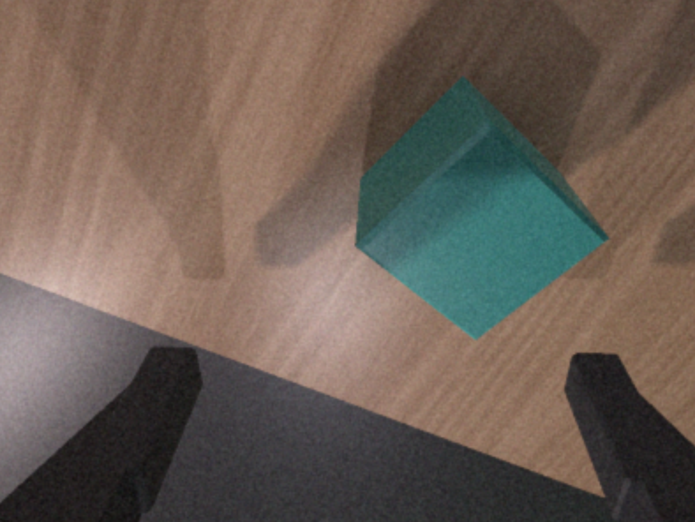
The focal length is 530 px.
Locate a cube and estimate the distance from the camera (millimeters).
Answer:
(471,214), 72 millimeters

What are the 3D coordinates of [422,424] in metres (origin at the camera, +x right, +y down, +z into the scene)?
(0.019, 0.040, 0.133)

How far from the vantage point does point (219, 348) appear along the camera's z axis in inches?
4.85

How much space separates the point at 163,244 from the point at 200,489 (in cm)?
7.8

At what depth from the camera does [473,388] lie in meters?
0.13

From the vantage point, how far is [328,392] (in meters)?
0.13

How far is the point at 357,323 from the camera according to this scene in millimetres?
117

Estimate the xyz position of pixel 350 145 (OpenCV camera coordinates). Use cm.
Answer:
(0.1, -2.1, 9.5)

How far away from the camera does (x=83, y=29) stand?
8.6 cm

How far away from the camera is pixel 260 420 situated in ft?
0.45

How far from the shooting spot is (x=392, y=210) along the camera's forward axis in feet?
0.24

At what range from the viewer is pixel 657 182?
0.312 feet
